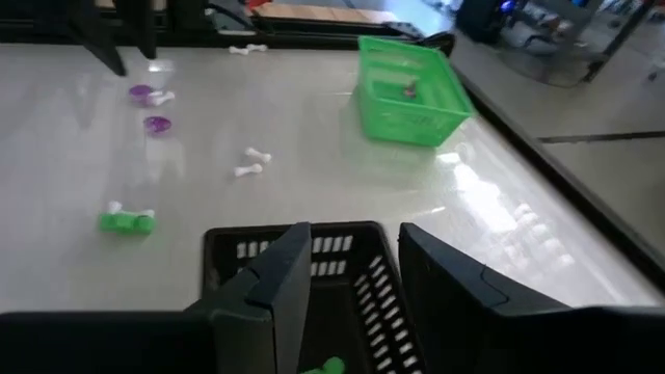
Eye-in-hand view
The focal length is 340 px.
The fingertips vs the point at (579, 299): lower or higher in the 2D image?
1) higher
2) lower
1
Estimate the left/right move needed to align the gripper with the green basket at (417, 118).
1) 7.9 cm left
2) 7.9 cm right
2
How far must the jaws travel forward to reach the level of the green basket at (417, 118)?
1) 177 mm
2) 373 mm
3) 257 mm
3
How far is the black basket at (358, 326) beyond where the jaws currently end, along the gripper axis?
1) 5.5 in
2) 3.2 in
2
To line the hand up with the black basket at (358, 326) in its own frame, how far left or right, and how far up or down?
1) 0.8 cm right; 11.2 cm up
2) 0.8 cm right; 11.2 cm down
2
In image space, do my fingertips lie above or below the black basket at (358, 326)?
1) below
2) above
2
